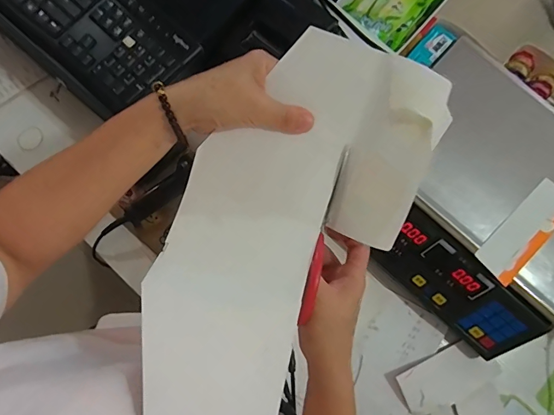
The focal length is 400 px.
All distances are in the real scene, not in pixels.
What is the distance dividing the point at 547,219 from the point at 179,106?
497mm

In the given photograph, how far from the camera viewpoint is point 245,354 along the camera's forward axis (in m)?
0.290

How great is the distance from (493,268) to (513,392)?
0.220 metres

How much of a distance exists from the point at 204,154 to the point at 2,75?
0.534m

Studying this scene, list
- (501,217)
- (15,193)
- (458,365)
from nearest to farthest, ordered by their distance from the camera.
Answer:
1. (15,193)
2. (501,217)
3. (458,365)

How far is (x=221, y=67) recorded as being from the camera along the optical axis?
1.099ft

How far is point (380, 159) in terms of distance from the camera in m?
0.351

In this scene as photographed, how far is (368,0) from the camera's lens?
2.737 feet

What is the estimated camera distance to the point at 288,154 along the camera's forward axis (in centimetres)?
36.7

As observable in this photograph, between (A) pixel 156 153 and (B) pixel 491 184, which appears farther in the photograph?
(B) pixel 491 184

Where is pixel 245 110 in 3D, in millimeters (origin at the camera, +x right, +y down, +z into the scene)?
(-28, -79, 326)

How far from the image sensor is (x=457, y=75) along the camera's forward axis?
0.592 metres

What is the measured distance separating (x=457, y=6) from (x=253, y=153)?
59.54 inches

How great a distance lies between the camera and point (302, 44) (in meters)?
0.340

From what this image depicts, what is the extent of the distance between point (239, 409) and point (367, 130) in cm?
24.2

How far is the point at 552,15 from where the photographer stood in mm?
1699

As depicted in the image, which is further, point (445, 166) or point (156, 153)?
point (445, 166)

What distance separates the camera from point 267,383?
0.900 ft

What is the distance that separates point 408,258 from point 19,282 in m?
0.487

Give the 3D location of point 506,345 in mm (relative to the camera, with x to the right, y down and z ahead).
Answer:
(311, 191, 576)

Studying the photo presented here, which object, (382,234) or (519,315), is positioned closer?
(382,234)

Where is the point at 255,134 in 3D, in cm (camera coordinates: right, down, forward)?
(-2.1, -6.6, 36.4)

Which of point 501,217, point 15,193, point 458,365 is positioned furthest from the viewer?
point 458,365
